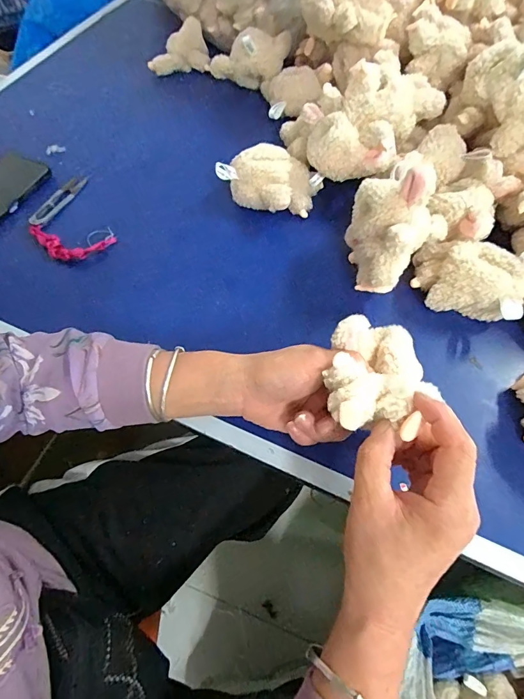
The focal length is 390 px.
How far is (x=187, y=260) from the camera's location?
18.89 inches

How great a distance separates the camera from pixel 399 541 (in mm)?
229

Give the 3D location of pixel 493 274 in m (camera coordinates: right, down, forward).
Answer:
(0.227, -0.074, 0.382)

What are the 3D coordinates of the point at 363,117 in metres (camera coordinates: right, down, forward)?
(0.115, -0.263, 0.441)

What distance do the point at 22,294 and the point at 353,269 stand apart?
15.36 inches

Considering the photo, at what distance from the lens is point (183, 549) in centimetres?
44.0

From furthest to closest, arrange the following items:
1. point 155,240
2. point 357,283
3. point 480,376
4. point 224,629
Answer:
1. point 224,629
2. point 155,240
3. point 357,283
4. point 480,376

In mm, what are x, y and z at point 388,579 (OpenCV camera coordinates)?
(76, 138, 233)

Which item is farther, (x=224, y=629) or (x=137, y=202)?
(x=224, y=629)

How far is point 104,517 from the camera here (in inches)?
16.67

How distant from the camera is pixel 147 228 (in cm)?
49.6

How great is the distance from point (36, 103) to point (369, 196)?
0.57 meters

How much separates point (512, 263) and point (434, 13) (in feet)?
1.14

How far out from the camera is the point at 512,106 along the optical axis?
1.296 ft

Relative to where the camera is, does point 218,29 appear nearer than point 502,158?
No

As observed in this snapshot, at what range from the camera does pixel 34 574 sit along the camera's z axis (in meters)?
0.36

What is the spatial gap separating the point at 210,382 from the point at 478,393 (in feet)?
0.88

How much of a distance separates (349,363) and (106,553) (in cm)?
33.4

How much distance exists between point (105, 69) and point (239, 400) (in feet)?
2.18

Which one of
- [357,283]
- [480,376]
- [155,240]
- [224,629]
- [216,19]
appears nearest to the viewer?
[480,376]

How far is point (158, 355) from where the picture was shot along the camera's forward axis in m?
0.35

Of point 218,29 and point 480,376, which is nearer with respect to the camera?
point 480,376

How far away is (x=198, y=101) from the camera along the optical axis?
2.036 feet
